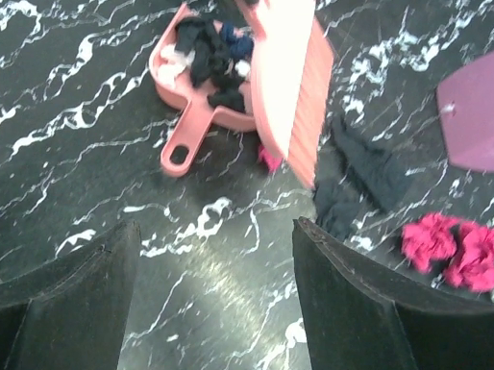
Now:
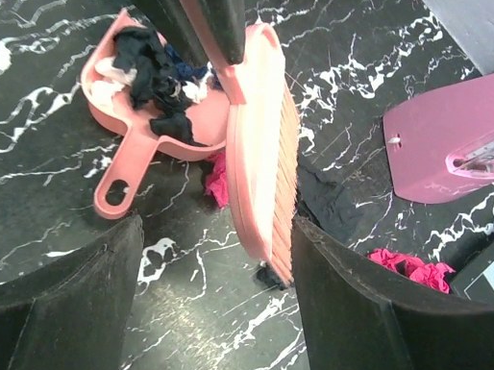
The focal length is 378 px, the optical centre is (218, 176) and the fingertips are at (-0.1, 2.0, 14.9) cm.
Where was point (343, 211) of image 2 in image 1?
[392, 178]
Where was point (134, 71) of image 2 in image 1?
[192, 54]
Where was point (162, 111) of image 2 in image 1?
[218, 88]
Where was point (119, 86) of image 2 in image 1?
[181, 68]
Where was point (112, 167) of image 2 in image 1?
[175, 134]
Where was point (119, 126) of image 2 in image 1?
[181, 101]
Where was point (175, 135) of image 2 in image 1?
[228, 106]
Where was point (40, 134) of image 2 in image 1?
[117, 111]
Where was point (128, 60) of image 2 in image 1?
[187, 44]
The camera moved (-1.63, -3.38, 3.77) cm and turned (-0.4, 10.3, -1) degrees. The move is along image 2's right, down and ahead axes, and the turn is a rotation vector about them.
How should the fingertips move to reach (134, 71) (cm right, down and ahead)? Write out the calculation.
Match in image 1: (192, 54)
Lens distortion: small
With the camera's turn undone = (192, 54) rotated by (0.4, -10.3, 1) degrees = (124, 46)
Parallax in y = 46 - 71 = -25 px
Pixels from centre = 46 - 176 = -130 px
Depth = (focal length × move down - pixels from centre × move ahead) / parallax = (378 × (-3.38) - (-130) × 3.77) / (-25) = (-1277.64 - (-490.1)) / (-25) = -787.54 / (-25) = 31.5 cm
Right of the camera = (x - centre x) × depth / focal length = (134 - 218) × 31.5 / 378 = -7.0 cm
Down from the camera = (y - centre y) × depth / focal length = (71 - 176) × 31.5 / 378 = -8.8 cm
From the fingertips = (right, down, depth) - fingertips = (-7.0, -8.8, 31.5) - (-0.1, 2.0, 14.9) = (-6.9, -10.8, 16.6) cm
Is that point where the fingertips would close? no
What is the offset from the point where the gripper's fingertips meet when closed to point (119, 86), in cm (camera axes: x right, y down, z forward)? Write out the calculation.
Match in image 1: (181, 68)
Lens distortion: small
With the camera's turn undone = (181, 68) rotated by (0.4, -10.3, 1) degrees = (112, 60)
Parallax in y = 60 - 86 = -26 px
Pixels from centre = 60 - 176 = -116 px
Depth = (focal length × move down - pixels from centre × move ahead) / parallax = (378 × (-3.38) - (-116) × 3.77) / (-26) = (-1277.64 - (-437.32)) / (-26) = -840.32 / (-26) = 32.3 cm
Right of the camera = (x - centre x) × depth / focal length = (119 - 218) × 32.3 / 378 = -8.5 cm
Down from the camera = (y - centre y) × depth / focal length = (86 - 176) × 32.3 / 378 = -7.7 cm
From the fingertips = (right, down, depth) - fingertips = (-8.5, -7.7, 32.3) - (-0.1, 2.0, 14.9) = (-8.4, -9.7, 17.4) cm
Is that point where the fingertips would close? no
